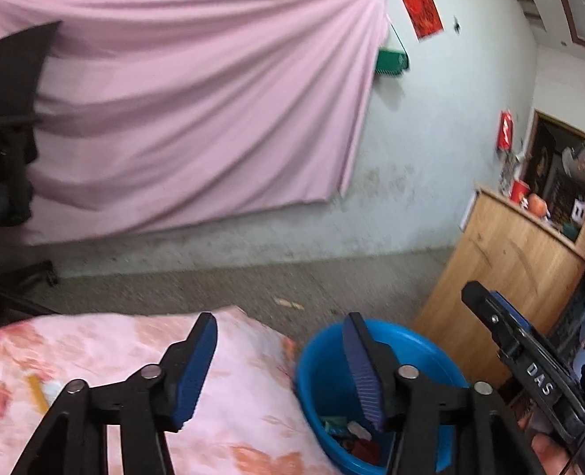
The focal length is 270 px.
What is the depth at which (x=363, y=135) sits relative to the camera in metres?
1.226

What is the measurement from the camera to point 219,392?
0.213 metres

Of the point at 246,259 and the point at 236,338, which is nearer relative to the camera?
the point at 236,338

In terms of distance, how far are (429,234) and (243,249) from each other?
1509 millimetres

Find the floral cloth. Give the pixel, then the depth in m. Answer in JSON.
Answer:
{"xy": [258, 451], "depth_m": 0.164}

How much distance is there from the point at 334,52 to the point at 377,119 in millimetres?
445

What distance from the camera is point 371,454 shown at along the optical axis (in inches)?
14.67

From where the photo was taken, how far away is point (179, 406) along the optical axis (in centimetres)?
6.3

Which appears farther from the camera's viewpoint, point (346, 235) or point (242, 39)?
point (346, 235)

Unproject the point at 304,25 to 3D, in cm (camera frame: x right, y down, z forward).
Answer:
(6.0, -79.4, 79.0)

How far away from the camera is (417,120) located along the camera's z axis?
1.345m

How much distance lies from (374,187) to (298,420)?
4.489 ft

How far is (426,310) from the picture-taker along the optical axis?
2.601ft

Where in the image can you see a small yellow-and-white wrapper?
(38, 391)

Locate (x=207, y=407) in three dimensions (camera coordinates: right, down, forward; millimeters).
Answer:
(-72, 148, 195)

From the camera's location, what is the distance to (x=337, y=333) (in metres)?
0.382

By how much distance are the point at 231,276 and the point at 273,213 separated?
0.337m

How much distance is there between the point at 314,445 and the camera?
0.614 feet

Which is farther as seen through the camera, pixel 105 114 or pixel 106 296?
pixel 106 296
